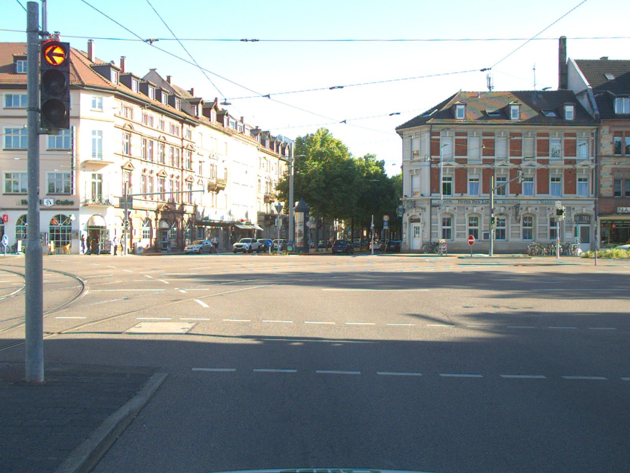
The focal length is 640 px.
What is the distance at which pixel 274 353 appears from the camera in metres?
7.96

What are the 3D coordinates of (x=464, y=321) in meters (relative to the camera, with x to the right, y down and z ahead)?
(2.62, 1.43, 11.25)

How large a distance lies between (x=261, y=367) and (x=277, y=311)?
15.4ft

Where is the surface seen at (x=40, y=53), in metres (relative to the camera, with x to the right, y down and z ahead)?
(-2.64, -1.69, 6.05)

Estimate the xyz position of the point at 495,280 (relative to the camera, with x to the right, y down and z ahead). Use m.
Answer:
(5.79, 1.34, 20.63)

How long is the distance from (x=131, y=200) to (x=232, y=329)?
50598 mm

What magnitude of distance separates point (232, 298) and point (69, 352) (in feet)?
22.1

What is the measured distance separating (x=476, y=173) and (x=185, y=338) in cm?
5292

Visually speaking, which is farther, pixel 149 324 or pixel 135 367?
pixel 149 324

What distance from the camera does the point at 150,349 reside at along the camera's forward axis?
26.0ft

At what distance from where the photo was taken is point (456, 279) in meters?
20.8

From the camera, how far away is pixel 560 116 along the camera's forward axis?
5948 cm

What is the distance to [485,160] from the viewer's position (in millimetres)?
58424

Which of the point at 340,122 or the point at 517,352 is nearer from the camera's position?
the point at 517,352

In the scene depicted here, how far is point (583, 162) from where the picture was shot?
5859 cm

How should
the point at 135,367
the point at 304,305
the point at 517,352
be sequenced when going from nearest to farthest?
the point at 135,367 → the point at 517,352 → the point at 304,305

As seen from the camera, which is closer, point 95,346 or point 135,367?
point 135,367

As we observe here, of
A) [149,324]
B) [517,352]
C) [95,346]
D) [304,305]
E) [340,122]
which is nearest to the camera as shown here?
[95,346]

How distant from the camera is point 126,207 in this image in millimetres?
57337

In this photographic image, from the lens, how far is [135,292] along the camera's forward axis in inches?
608

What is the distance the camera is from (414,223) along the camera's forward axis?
59.7 meters

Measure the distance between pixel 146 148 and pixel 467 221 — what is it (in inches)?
1295

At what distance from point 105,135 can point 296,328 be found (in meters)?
52.5
